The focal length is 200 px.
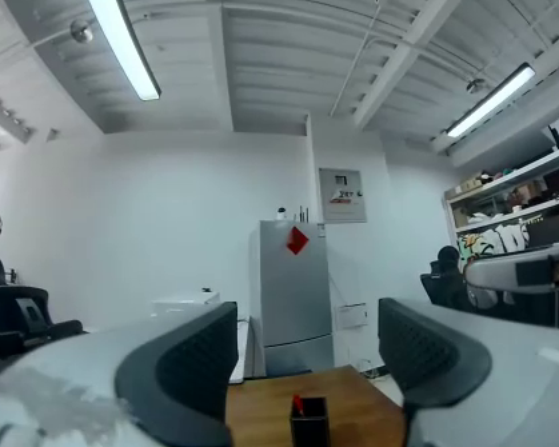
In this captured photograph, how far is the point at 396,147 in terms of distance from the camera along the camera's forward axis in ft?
7.690

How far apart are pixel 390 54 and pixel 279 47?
967mm

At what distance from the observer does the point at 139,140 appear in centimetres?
198.4

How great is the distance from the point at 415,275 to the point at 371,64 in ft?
7.506

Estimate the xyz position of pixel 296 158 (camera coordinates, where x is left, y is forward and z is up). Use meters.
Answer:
(-0.183, 2.123, 0.717)

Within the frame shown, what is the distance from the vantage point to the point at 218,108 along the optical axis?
198.3cm

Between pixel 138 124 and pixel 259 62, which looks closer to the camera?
pixel 259 62

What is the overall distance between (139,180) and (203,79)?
3.974 ft

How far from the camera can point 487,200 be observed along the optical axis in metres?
1.949

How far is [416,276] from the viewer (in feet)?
6.576

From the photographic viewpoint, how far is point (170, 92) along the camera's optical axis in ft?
5.588

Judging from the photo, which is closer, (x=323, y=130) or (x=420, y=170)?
(x=323, y=130)

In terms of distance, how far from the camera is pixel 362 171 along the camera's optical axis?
1.959 m

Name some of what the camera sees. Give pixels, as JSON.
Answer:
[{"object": "holder", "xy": [308, 424]}]

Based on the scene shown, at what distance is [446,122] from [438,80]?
89.0 centimetres

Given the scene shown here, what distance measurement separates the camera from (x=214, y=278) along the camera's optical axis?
5.928 feet

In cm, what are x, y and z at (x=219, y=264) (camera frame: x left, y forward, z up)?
(54.9, 183.4, -38.2)

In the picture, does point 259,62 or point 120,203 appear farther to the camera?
point 120,203
